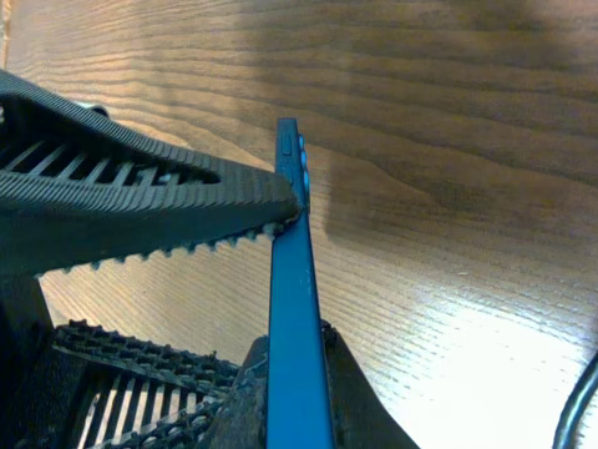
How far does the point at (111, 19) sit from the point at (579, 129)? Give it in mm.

383

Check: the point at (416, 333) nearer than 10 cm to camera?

no

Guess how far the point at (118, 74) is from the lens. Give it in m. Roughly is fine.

0.35

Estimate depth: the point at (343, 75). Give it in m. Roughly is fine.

0.20

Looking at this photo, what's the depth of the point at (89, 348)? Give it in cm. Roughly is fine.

13

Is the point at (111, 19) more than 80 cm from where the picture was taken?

no

